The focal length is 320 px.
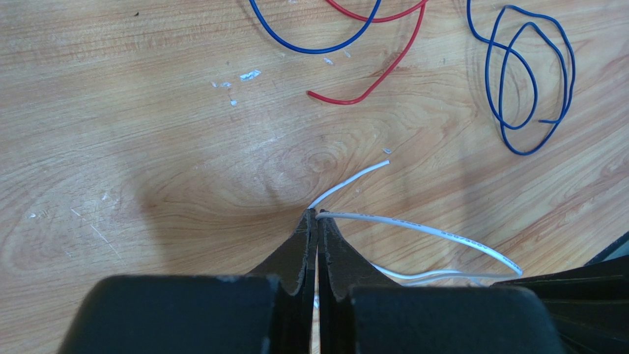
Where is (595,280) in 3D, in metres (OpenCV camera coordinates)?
(0.127, 0.046, 0.145)

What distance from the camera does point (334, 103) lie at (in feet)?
0.469

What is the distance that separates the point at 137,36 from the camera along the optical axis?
0.114 metres

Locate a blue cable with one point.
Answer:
(530, 81)

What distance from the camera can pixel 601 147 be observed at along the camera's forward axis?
268mm

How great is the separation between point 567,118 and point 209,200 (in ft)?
0.871

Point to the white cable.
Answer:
(414, 225)

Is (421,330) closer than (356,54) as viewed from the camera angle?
Yes

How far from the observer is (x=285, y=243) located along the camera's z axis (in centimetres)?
10.2

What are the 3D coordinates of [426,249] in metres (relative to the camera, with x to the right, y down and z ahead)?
(0.065, 0.042, 0.192)

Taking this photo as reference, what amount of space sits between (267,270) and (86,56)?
98 mm

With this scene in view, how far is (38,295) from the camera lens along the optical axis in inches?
4.38

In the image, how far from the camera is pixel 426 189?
186 mm

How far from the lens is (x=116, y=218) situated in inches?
4.68

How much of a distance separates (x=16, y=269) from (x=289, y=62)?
0.126 meters

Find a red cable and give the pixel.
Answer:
(386, 73)

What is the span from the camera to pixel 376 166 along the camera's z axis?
0.168 meters

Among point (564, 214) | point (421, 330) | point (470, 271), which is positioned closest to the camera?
point (421, 330)

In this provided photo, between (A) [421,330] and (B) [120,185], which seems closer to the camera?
(A) [421,330]

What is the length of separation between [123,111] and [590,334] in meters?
0.204
